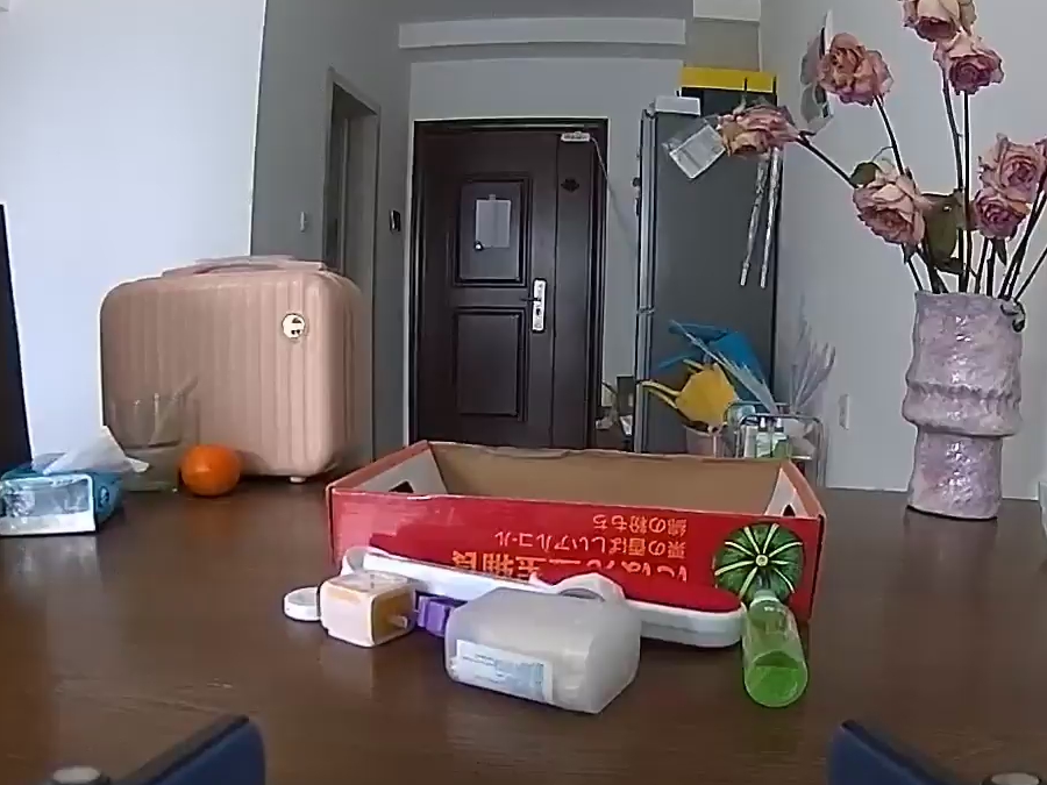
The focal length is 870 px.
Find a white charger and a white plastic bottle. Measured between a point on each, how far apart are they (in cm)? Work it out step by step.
White charger: at (368, 607), depth: about 48.1 cm
White plastic bottle: at (545, 650), depth: about 41.4 cm
Difference across the image: about 10.1 cm
Depth difference = 48.1 - 41.4 = 6.7 cm
Distance = sqrt(difference across the image^2 + depth difference^2) = sqrt(10.1^2 + 6.7^2) = 12.1 cm
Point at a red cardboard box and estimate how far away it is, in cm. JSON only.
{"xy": [577, 526], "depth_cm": 54.5}
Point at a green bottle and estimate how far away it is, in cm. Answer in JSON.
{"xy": [775, 654], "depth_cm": 41.7}
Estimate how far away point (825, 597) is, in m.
0.594
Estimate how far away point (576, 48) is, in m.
4.593
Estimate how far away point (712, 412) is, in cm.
298.2
